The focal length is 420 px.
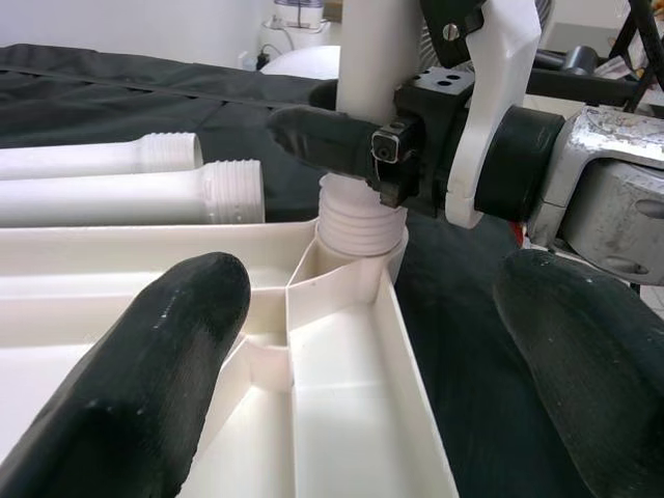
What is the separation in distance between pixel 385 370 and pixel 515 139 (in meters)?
0.13

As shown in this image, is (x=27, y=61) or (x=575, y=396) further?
(x=27, y=61)

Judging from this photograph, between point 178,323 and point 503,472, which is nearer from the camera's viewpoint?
point 178,323

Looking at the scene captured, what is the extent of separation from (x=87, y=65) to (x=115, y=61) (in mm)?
38

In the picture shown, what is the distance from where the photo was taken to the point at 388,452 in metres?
0.18

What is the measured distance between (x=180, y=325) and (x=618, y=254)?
0.492 ft

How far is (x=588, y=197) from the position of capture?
15.4 cm

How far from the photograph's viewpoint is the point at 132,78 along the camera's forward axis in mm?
530

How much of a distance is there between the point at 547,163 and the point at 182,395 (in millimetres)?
157

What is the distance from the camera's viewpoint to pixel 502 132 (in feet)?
0.55

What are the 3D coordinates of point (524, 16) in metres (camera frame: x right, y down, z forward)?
(0.068, -0.085, 0.151)

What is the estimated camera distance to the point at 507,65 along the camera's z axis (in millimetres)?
152

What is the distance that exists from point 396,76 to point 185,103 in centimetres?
38.2

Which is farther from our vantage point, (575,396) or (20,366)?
(20,366)

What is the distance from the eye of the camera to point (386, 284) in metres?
0.24

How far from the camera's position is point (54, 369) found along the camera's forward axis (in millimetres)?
200

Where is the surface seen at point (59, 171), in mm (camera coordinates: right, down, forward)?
(-205, -57, 303)

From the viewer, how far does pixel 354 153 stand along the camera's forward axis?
19.5 cm

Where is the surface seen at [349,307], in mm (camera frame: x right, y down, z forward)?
(6, 36, 253)

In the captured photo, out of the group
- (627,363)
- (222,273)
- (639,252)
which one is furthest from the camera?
(639,252)

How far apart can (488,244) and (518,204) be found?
159 millimetres

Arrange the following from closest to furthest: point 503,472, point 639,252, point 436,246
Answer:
1. point 639,252
2. point 503,472
3. point 436,246

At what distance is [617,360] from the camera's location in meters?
0.06
